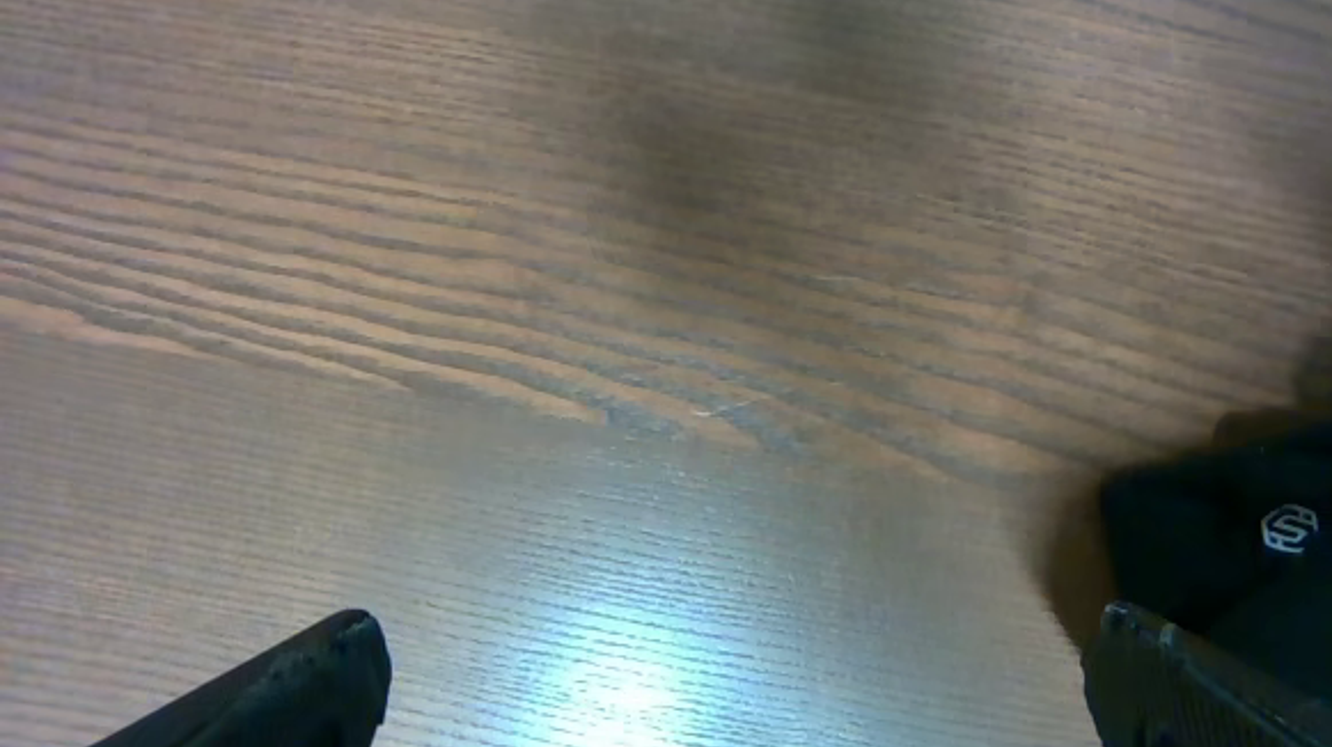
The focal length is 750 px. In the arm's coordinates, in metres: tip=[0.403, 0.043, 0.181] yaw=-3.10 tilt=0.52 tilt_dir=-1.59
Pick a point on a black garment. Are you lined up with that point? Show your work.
Black garment: at (1291, 535)
Where the gripper would land: (717, 504)
Gap right in the image ≈ 0.212 m
Gap up in the image ≈ -0.009 m
Image right, in the arm's axes = (cos(yaw), sin(yaw)) = (cos(-3.10), sin(-3.10)) = (-0.999, -0.042)
Image up, in the arm's axes = (-sin(yaw), cos(yaw)) = (0.042, -0.999)
Move = gap right * image right + gap up * image up = 0.212 * (-0.999, -0.042) + (-0.009) * (0.042, -0.999) = (-0.212, 0.000) m
Goal = tip + move = (0.403, 0.043) + (-0.212, 0.000) = (0.191, 0.043) m
Length of the move = sqrt((-0.212)^2 + 0.000^2) = 0.212 m
Lined up (within 0.02 m)? 0.212 >= 0.02, so no
